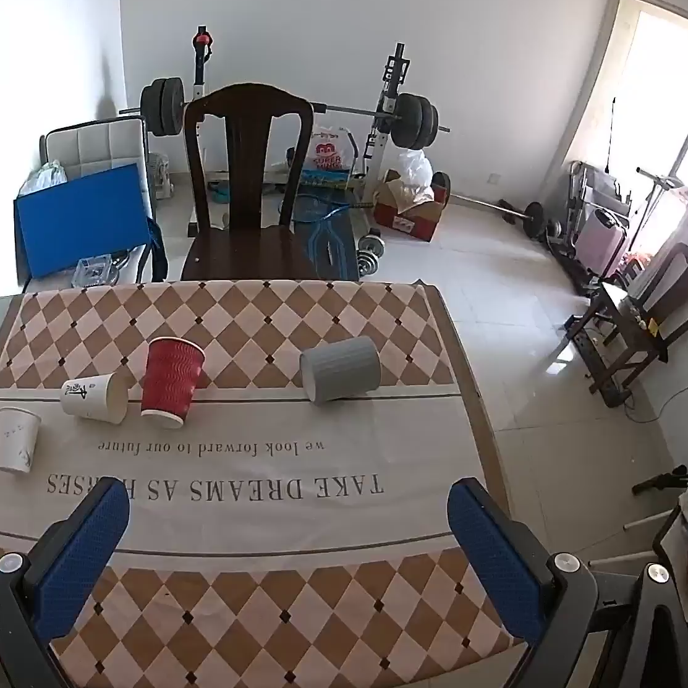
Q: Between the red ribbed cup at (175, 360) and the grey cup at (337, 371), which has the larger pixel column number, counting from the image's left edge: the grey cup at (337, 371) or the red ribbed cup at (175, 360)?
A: the grey cup
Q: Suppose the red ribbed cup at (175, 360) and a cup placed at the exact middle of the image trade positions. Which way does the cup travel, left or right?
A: left
